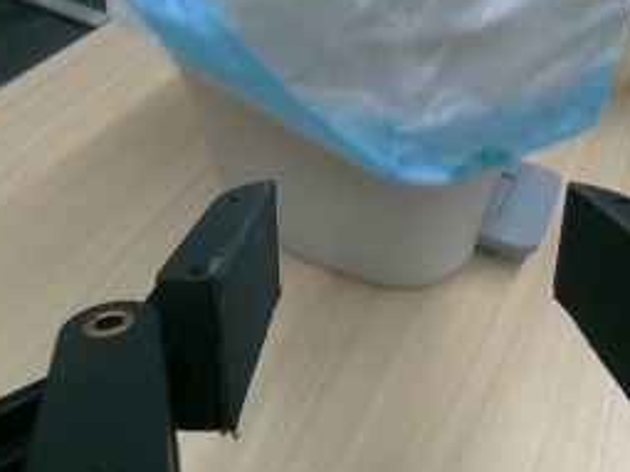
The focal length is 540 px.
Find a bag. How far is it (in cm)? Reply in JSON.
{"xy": [411, 16], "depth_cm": 15.8}
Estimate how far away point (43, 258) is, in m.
0.330
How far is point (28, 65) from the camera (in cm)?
169.9
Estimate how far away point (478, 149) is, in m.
0.193
